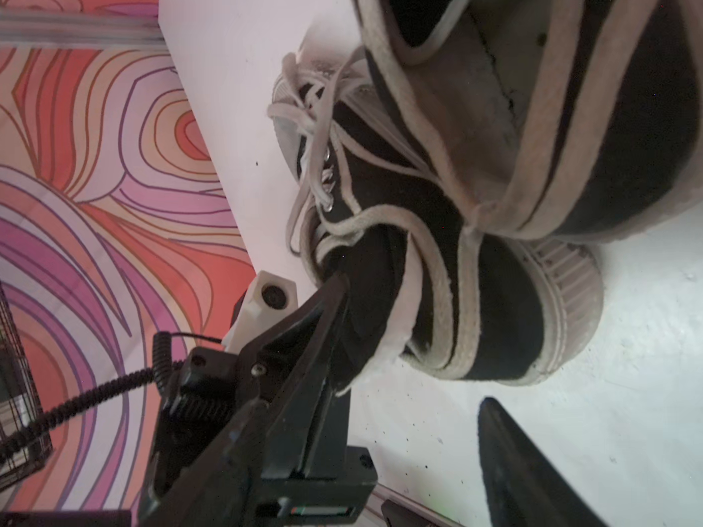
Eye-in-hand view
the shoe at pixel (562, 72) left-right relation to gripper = right
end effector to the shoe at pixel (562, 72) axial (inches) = 1.0
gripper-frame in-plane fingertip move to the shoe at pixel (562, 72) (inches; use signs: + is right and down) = (1.8, -3.2)
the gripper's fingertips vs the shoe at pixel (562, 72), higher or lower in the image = lower
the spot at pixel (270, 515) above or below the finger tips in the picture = below
